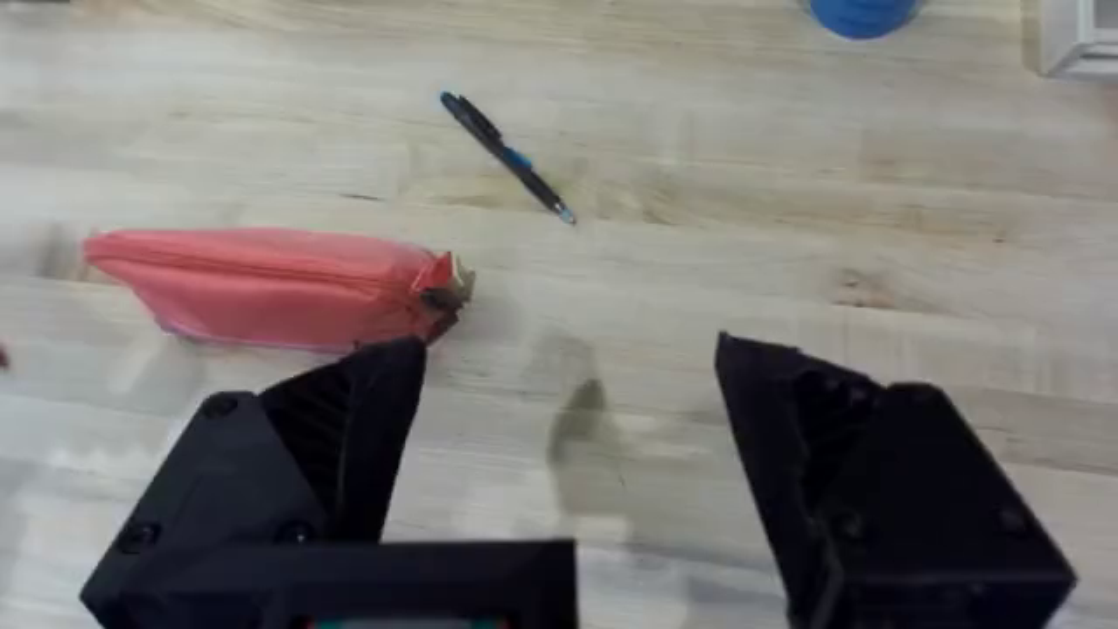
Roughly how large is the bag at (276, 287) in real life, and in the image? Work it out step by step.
Real span ≈ 21.0 cm
Endpoints: (103, 272), (430, 301)
Apparent span = √((430 - 103)² + (301 - 272)²) = 328 px
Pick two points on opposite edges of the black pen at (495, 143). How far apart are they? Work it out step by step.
Real span ≈ 14.6 cm
Endpoints: (443, 91), (574, 222)
Apparent span = √((574 - 443)² + (222 - 91)²) = 185 px
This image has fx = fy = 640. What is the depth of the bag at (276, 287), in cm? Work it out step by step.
Depth = focal length × real span / apparent span = 640 × 21.0 / 328 = 41.0 cm
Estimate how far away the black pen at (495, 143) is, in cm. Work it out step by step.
Depth = focal length × real span / apparent span = 640 × 14.6 / 185 = 50.5 cm
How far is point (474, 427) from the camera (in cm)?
44.5
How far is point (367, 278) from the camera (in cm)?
38.9
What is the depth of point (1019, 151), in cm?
44.6
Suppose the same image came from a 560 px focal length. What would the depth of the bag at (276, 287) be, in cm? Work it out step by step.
Depth = focal length × real span / apparent span = 560 × 21.0 / 328 = 35.9 cm
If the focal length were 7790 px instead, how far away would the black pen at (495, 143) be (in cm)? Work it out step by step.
Depth = focal length × real span / apparent span = 7790 × 14.6 / 185 = 614.8 cm
